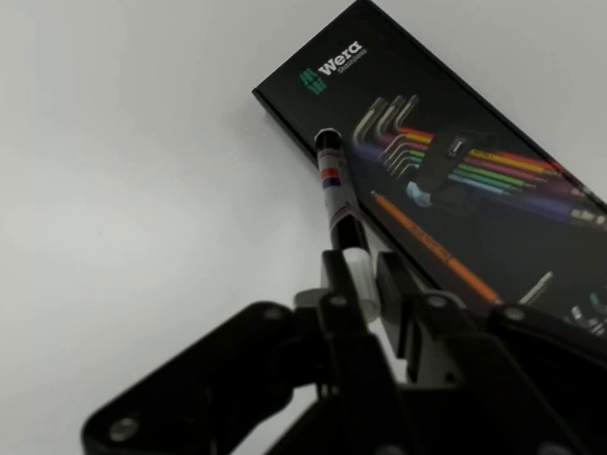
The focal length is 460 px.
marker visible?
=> yes
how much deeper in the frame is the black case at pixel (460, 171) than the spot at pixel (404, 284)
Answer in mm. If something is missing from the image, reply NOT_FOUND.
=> 123 mm
